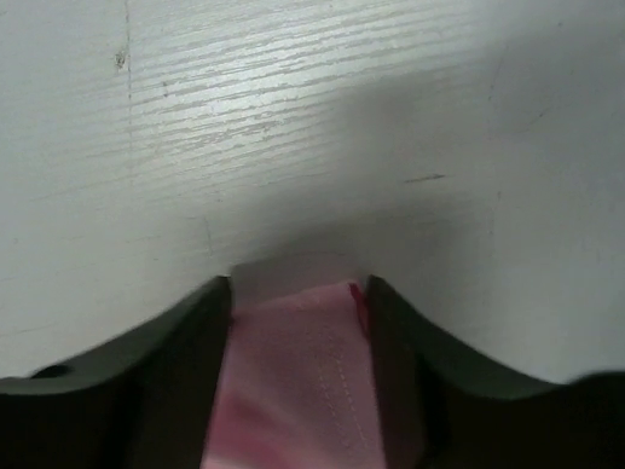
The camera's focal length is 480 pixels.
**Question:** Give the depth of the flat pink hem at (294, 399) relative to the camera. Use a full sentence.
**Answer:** From where the picture was taken, the flat pink hem at (294, 399) is about 0.160 metres away.

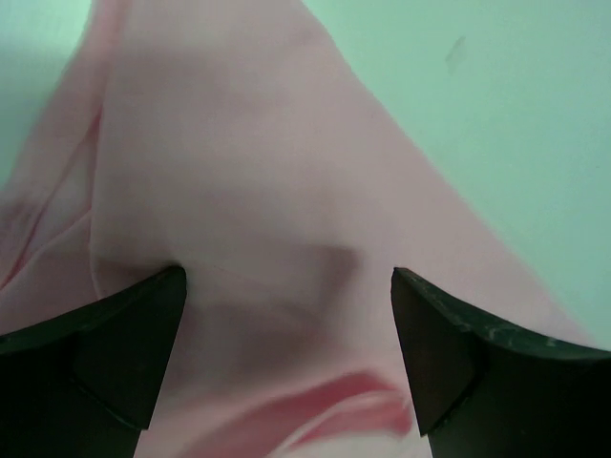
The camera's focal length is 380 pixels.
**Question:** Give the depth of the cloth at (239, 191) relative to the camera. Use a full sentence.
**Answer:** From where the picture was taken, the cloth at (239, 191) is about 0.146 metres away.

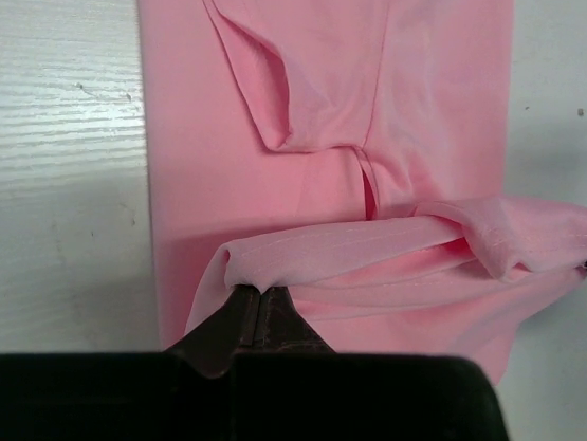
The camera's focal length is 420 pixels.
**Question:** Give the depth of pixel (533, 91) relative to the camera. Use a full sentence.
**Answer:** From where the picture was taken, pixel (533, 91) is about 0.282 metres away.

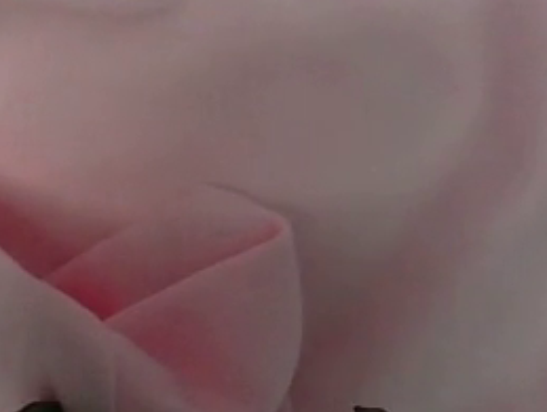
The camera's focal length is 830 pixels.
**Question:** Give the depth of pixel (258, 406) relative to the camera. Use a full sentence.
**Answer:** From where the picture was taken, pixel (258, 406) is about 0.167 metres away.

